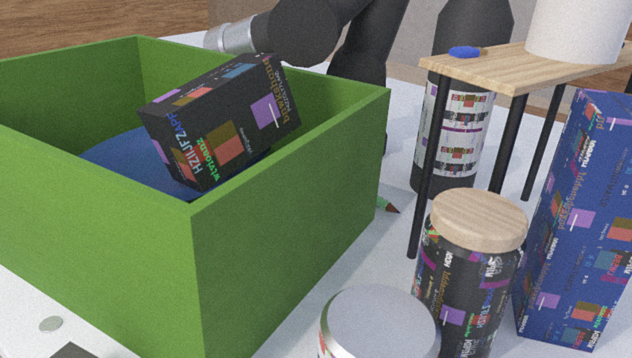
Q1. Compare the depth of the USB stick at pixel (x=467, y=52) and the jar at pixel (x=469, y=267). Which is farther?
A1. The USB stick.

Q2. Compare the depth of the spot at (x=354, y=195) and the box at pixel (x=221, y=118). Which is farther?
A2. The spot at (x=354, y=195).

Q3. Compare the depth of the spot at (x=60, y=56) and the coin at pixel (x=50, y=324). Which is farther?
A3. The spot at (x=60, y=56).

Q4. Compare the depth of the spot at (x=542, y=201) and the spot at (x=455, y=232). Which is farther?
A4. The spot at (x=542, y=201).

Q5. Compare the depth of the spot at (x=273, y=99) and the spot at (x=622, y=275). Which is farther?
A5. The spot at (x=273, y=99).

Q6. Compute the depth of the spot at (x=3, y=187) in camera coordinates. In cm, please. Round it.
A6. Around 38 cm.

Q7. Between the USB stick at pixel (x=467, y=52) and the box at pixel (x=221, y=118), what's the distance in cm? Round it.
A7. Around 22 cm.

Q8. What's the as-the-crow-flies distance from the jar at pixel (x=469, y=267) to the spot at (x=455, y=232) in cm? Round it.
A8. Around 3 cm.

